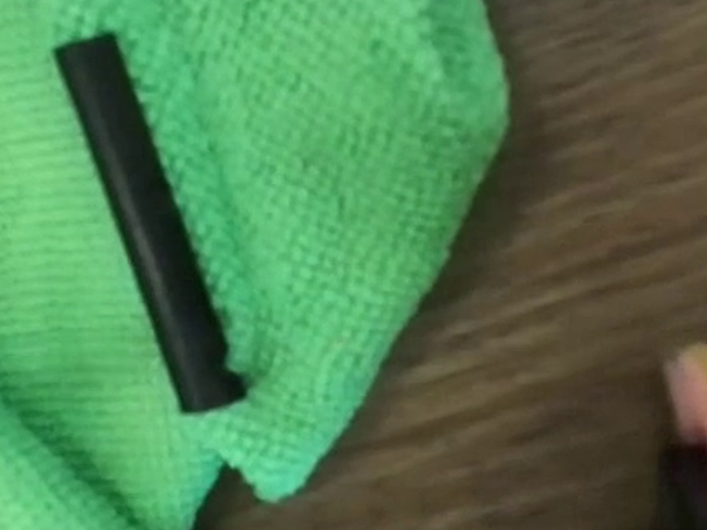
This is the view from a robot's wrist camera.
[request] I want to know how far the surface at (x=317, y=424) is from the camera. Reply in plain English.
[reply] 17.8 centimetres or so.
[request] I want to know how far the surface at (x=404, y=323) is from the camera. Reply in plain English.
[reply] 17.7 centimetres or so.
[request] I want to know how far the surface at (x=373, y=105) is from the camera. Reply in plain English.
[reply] 16.5 centimetres or so.
